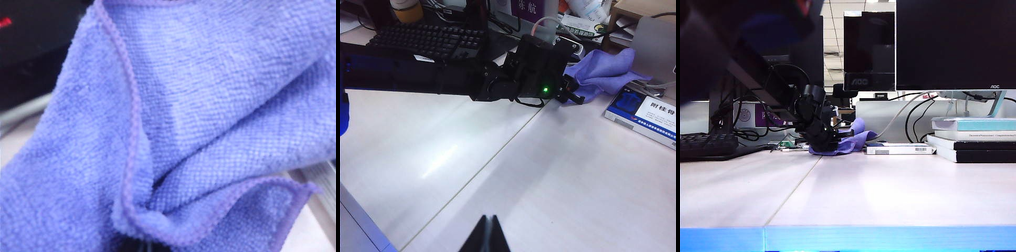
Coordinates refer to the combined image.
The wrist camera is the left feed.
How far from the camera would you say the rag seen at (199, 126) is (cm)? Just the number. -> 8.9
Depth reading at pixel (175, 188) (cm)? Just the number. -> 9.2
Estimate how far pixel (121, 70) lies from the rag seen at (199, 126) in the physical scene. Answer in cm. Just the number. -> 3.5
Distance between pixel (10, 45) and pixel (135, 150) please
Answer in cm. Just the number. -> 8.8
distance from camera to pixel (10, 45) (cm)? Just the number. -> 11.5
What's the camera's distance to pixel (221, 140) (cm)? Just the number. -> 9.5
